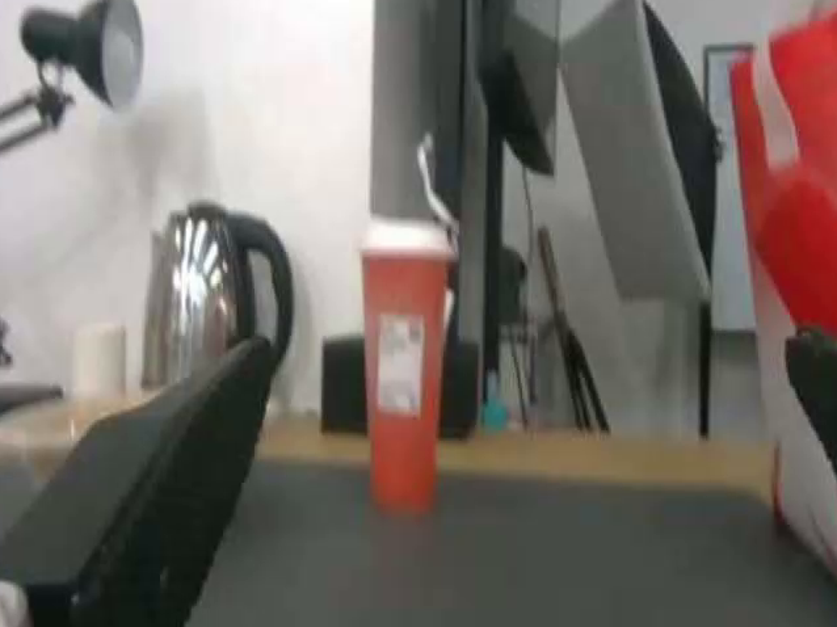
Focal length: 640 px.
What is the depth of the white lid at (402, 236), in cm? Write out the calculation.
True size ≈ 7.2 cm
Edges: (367, 234), (448, 240)
Apparent size = √((448 − 367)² + (240 − 234)²) = 81 px
Distance from the camera = focal length × true size / apparent size = 640 × 7.2 / 81 = 56.9 cm
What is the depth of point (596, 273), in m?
3.254
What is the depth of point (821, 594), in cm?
43.2
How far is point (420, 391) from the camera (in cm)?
55.7
